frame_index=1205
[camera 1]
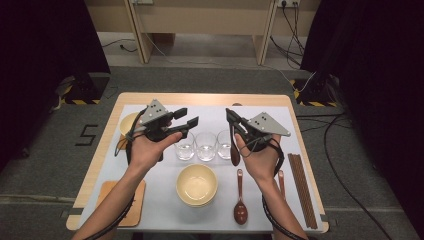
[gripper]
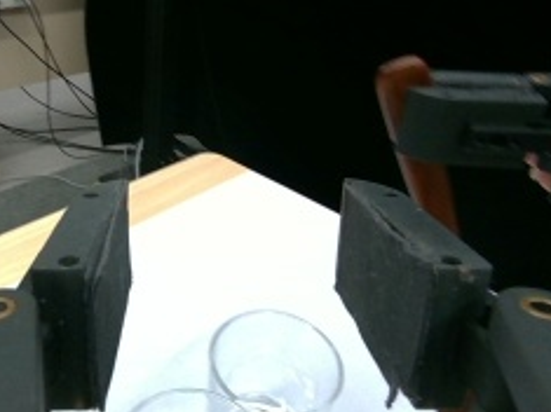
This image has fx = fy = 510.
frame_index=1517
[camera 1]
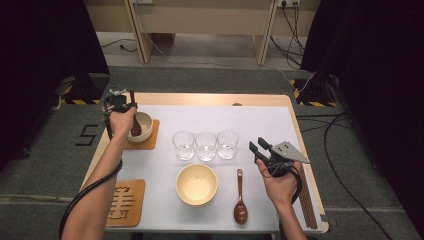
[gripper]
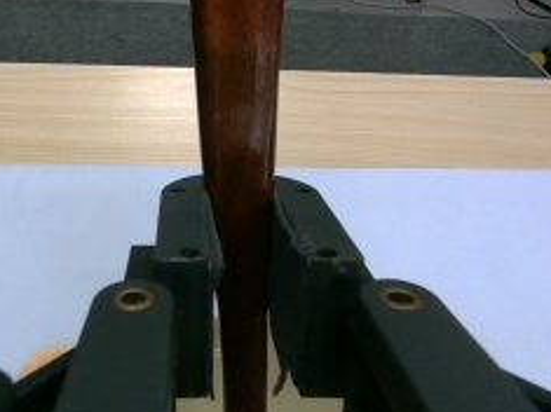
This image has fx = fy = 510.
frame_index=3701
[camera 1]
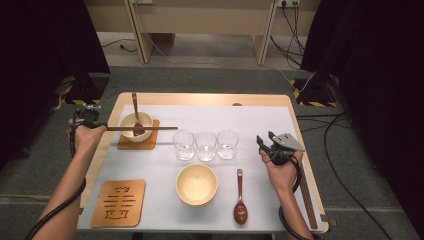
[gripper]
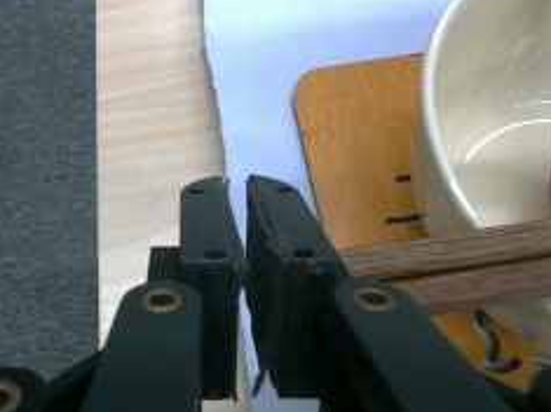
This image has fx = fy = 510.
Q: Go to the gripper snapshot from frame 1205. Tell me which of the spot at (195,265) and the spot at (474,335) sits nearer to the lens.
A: The spot at (474,335)
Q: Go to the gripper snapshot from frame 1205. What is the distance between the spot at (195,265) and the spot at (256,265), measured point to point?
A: Approximately 58 mm
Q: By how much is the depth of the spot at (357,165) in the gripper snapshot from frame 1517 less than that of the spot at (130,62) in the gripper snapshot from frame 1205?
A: 1250 mm
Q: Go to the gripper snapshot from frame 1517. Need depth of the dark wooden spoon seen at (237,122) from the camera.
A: Approximately 79 mm
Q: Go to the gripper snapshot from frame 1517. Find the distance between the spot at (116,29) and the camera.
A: Approximately 1326 mm
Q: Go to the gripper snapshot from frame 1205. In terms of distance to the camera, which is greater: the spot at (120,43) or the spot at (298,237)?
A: The spot at (120,43)
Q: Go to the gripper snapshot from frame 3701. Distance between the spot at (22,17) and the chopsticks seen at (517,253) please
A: Approximately 1193 mm
